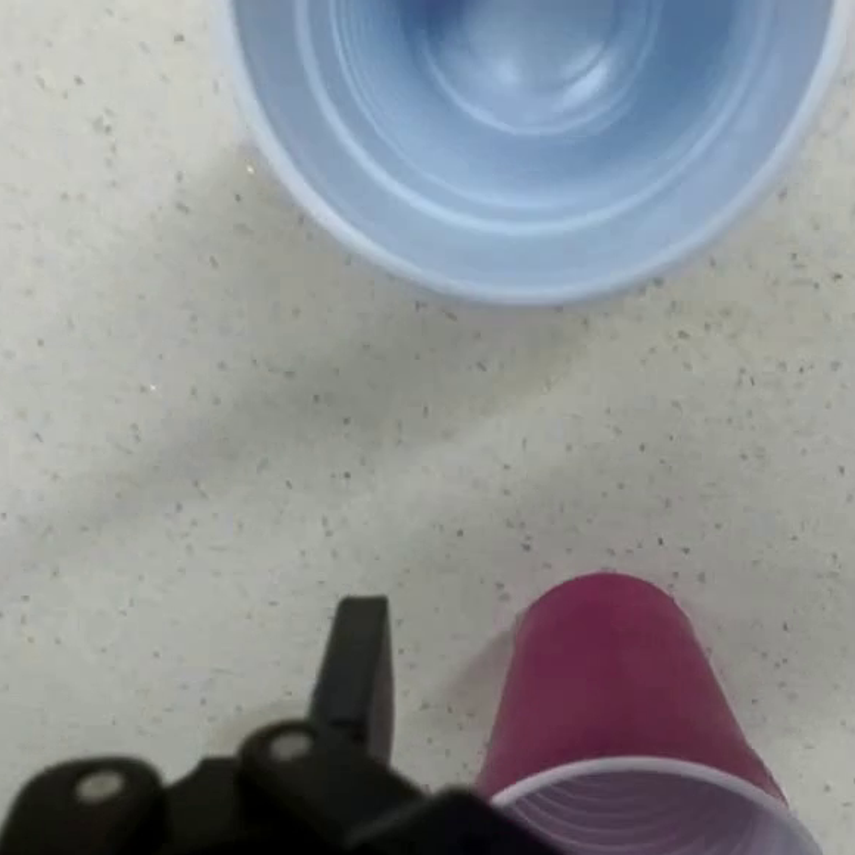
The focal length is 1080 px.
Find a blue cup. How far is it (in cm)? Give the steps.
Position in the image: (529, 260)
Edge pixels: (260, 150), (796, 150)
Span in pixels = 796 - 260 = 536 px
True span ≈ 8.3 cm
Depth = focal length · true span / span in pixels = 1080 · 8.3 / 536 = 16.7 cm
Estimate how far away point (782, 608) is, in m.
0.338
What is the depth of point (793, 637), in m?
0.342
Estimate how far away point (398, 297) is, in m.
0.304
